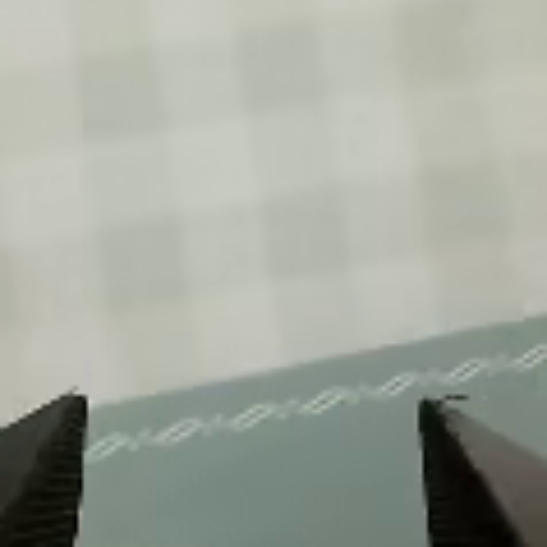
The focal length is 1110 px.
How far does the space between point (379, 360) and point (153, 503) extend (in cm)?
12.3

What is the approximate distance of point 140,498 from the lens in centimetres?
49.8

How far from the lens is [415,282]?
20.69 inches

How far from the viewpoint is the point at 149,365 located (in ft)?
1.654

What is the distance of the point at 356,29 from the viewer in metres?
0.529

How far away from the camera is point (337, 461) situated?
51.3 cm

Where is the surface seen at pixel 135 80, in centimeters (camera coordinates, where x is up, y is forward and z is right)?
(9.0, 51.3, -6.4)

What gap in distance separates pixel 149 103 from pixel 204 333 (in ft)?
0.361

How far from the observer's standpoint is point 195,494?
19.76 inches

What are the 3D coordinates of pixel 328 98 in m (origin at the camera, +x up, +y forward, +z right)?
(0.083, 0.525, 0.026)

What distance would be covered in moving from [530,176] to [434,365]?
0.341 ft

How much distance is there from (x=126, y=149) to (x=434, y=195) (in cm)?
14.8

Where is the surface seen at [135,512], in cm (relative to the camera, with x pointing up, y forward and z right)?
(-10.8, 49.7, -6.2)

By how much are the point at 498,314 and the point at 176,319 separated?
0.154 meters

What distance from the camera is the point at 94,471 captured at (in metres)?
0.495

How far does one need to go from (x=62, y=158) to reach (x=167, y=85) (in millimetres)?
60

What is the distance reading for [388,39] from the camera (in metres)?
0.531

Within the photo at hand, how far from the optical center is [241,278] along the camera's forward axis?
1.685 feet
